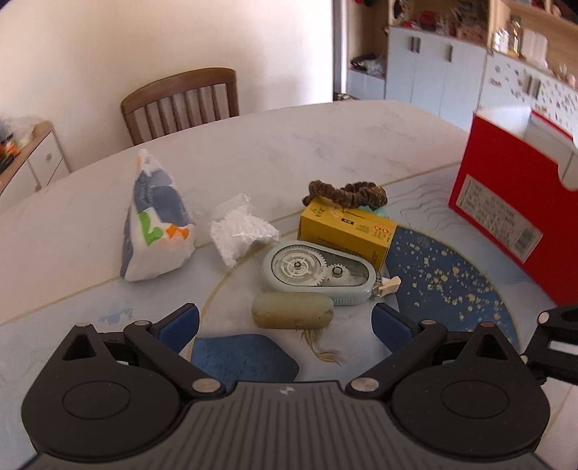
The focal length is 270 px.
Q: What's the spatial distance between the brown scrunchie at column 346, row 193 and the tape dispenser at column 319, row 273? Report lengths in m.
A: 0.065 metres
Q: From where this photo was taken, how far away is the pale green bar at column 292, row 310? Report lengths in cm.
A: 16.3 centimetres
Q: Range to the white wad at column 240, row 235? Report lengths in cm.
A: 20.6 centimetres
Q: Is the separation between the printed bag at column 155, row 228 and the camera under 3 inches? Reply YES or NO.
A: NO
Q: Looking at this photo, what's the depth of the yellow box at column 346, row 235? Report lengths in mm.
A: 192 millimetres
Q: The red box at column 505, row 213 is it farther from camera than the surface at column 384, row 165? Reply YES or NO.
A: NO
